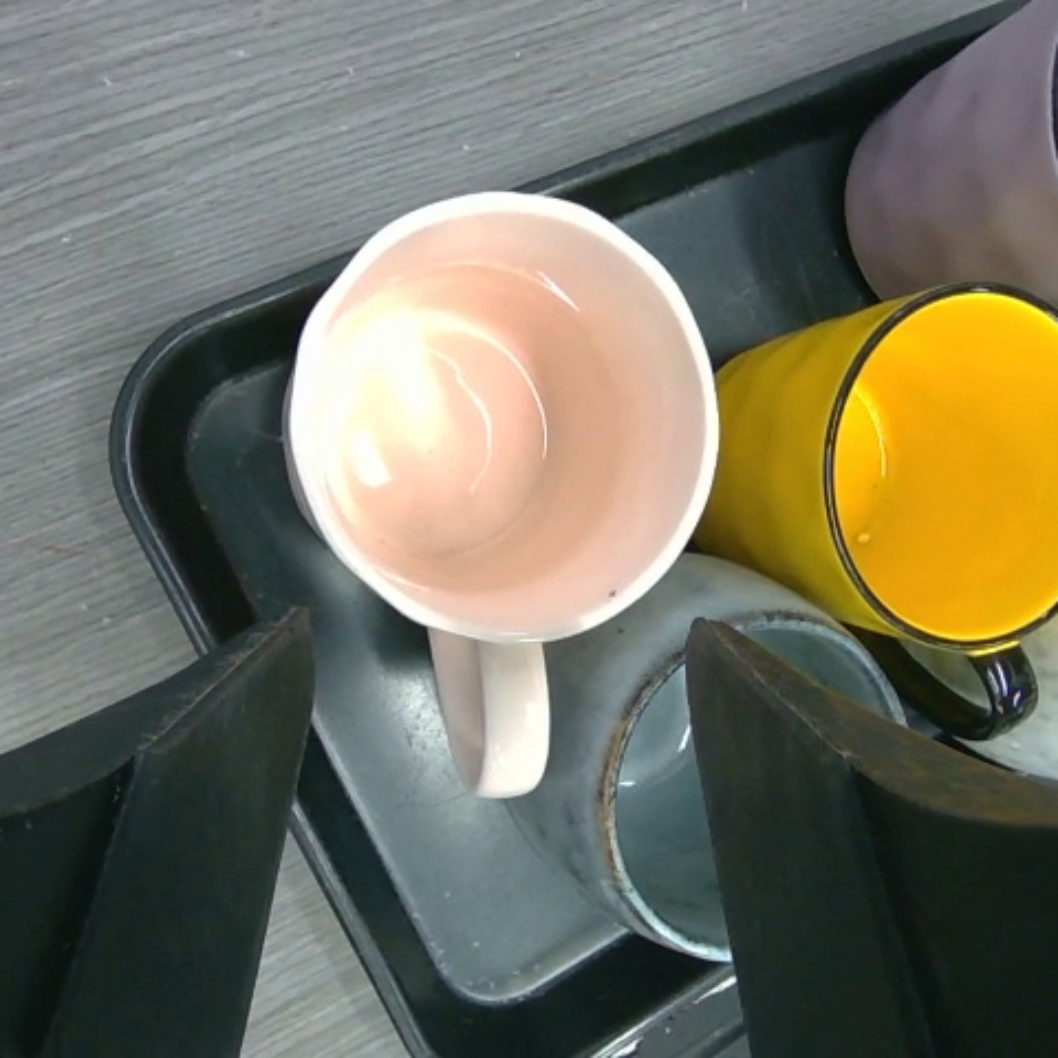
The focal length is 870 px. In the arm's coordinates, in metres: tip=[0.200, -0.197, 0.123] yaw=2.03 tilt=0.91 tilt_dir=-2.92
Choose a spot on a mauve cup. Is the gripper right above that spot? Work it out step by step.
Mauve cup: pixel (1045, 166)
Going straight down, the gripper lands at: (469, 618)
Gap right in the image ≈ 0.140 m
Gap up in the image ≈ 0.105 m
Image right, in the arm's axes = (cos(yaw), sin(yaw)) = (cos(2.03), sin(2.03)) = (-0.443, 0.896)
Image up, in the arm's axes = (-sin(yaw), cos(yaw)) = (-0.896, -0.443)
Move = gap right · image right + gap up · image up = 0.140 · (-0.443, 0.896) + 0.105 · (-0.896, -0.443) = (-0.156, 0.079) m
Goal = tip + move = (0.200, -0.197) + (-0.156, 0.079) = (0.044, -0.118) m
Length of the move = √((-0.156)² + 0.079²) = 0.175 m
Lined up (within 0.02 m)? 0.175 ≥ 0.02, so no
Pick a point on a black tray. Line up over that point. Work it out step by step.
Black tray: pixel (732, 197)
Going straight down, the gripper lands at: (469, 618)
Gap right in the image ≈ 0.107 m
Gap up in the image ≈ 0.123 m
Image right, in the arm's axes = (cos(yaw), sin(yaw)) = (cos(2.03), sin(2.03)) = (-0.443, 0.896)
Image up, in the arm's axes = (-sin(yaw), cos(yaw)) = (-0.896, -0.443)
Move = gap right · image right + gap up · image up = 0.107 · (-0.443, 0.896) + 0.123 · (-0.896, -0.443) = (-0.158, 0.041) m
Goal = tip + move = (0.200, -0.197) + (-0.158, 0.041) = (0.042, -0.156) m
Length of the move = √((-0.158)² + 0.041²) = 0.163 m
Lined up before moving (within 0.02 m)? 0.163 ≥ 0.02, so no
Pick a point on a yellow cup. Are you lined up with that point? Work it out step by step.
Yellow cup: pixel (918, 472)
Going straight down, the gripper lands at: (469, 618)
Gap right in the image ≈ 0.157 m
Gap up in the image ≈ 0.035 m
Image right, in the arm's axes = (cos(yaw), sin(yaw)) = (cos(2.03), sin(2.03)) = (-0.443, 0.896)
Image up, in the arm's axes = (-sin(yaw), cos(yaw)) = (-0.896, -0.443)
Move = gap right · image right + gap up · image up = 0.157 · (-0.443, 0.896) + 0.035 · (-0.896, -0.443) = (-0.101, 0.125) m
Goal = tip + move = (0.200, -0.197) + (-0.101, 0.125) = (0.099, -0.072) m
Length of the move = √((-0.101)² + 0.125²) = 0.161 m
Lined up (within 0.02 m)? 0.161 ≥ 0.02, so no
